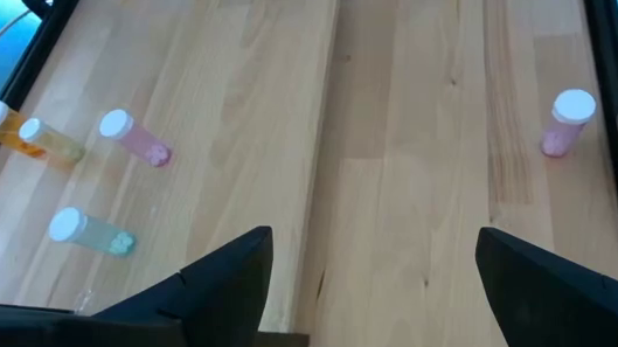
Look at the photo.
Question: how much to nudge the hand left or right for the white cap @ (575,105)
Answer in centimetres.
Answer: 16 cm to the right

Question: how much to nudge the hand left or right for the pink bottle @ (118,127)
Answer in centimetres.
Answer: 19 cm to the left

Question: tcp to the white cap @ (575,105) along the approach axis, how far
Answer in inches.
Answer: 7 in

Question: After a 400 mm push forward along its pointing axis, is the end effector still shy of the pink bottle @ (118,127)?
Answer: No

